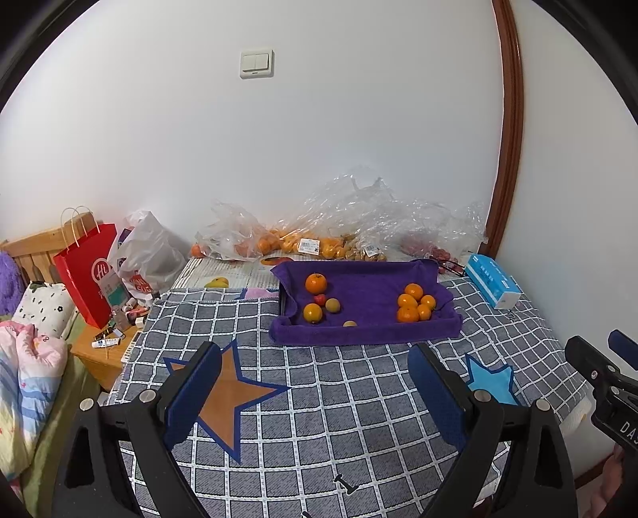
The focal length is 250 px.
### How much is the distance from the purple tray at <359, 334> to the spot at pixel <410, 433>, in centimetres?
about 17.4 cm

### From the camera's point of view, is the purple tray at <359, 334> or the spot at pixel <372, 119> farther away?
the spot at pixel <372, 119>

### Tell me how far into the scene the spot at pixel <384, 348> sits, measured from the camera. Give it in centimetres.
about 38.2 cm

### what depth is the spot at pixel <410, 433> at
Give it in centimetres.
about 25.1 cm

### Taking depth into account, what's the distance between the spot at pixel <199, 378> and the spot at pixel <372, 119>, in centimetres?
about 67.3 cm

### Does the spot at pixel <441, 187> fall at a range of less than 100 cm from the camera? Yes or no?
yes

### Guess how far the spot at pixel <398, 349> is from the lens. Give it in centimetres.
about 38.2 cm

